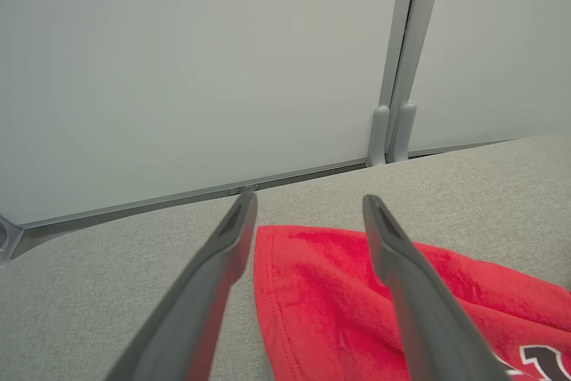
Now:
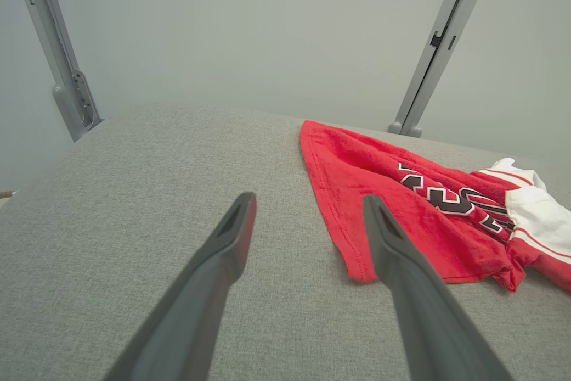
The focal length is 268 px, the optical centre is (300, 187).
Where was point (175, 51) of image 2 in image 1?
[56, 120]
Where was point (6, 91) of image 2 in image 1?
out of view
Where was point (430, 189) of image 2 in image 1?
out of view
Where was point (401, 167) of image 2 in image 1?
hidden
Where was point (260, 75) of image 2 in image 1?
[184, 109]
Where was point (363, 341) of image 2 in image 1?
out of view
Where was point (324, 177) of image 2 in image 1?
out of view
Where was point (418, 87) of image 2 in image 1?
[400, 54]
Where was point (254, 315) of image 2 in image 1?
out of view
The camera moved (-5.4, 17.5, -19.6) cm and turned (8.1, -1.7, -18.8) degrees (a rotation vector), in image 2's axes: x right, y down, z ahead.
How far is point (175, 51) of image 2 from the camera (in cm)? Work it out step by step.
Match in image 1: (56, 120)
Lens distortion: too large to triangulate
Estimated depth ~ 72.9 cm
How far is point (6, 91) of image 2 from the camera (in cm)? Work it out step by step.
Match in image 1: out of view, so can't triangulate
Estimated depth ~ 52.4 cm
